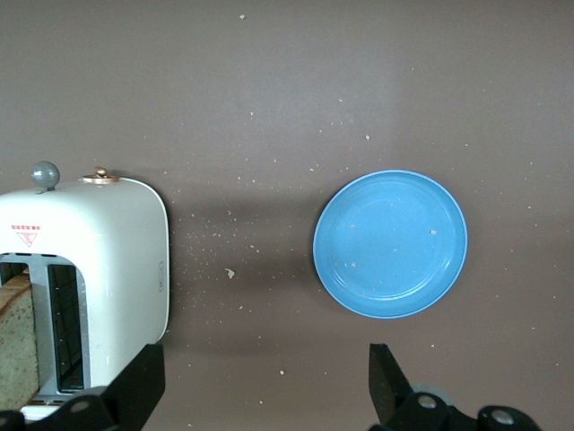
Comparing the point at [308, 199] with the point at [25, 348], the object at greater depth is the point at [308, 199].
The point at [317, 54] sits 42 centimetres from the camera.
From the lens, the point at [279, 148] is about 44 centimetres away.
Out of the point at [326, 214] and the point at [509, 404], the one further from the camera is the point at [509, 404].
The distance from the camera to the point at [282, 185] comes out to 45 centimetres.
distance from the point at [317, 54] to the point at [326, 214] is roughly 20 centimetres
